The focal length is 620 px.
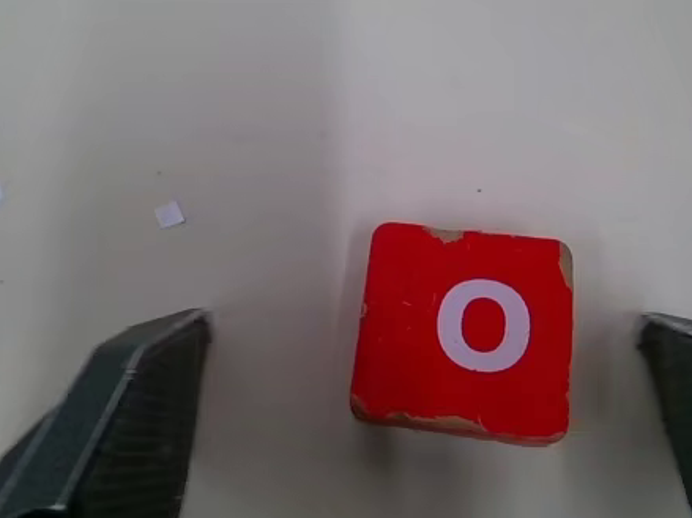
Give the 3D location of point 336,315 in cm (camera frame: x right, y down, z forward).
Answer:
(-0.2, 1.0, 10.5)

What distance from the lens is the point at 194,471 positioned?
93 millimetres

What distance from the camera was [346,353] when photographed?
0.10 meters

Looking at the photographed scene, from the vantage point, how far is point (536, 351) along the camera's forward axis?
0.09 m

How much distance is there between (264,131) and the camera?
4.56 inches

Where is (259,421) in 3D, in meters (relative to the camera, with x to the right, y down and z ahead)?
(-0.014, 0.026, 0.098)

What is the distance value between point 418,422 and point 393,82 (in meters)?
0.07

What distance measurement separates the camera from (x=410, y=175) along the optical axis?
0.372 feet

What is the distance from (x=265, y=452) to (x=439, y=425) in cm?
2.8

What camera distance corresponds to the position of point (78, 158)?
113 millimetres

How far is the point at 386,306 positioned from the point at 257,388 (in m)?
0.03

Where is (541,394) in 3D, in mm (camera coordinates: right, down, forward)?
(28, 19, 89)

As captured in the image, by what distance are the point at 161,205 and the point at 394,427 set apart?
0.06 meters

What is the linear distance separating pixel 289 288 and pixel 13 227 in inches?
2.02

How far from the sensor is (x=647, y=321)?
0.09 m

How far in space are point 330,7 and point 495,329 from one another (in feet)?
0.23

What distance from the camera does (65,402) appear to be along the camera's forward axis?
6.4 cm

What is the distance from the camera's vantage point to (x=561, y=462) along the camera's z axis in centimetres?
9.7
